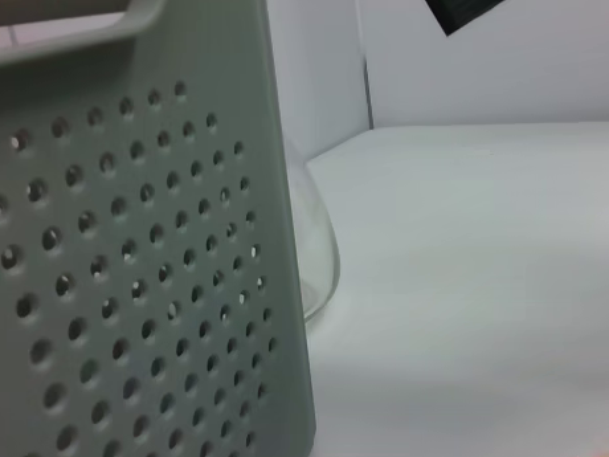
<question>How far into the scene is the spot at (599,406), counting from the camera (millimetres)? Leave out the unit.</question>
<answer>292</answer>
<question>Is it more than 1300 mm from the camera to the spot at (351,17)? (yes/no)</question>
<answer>No</answer>
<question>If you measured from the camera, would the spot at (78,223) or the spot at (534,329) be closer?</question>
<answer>spot at (78,223)</answer>
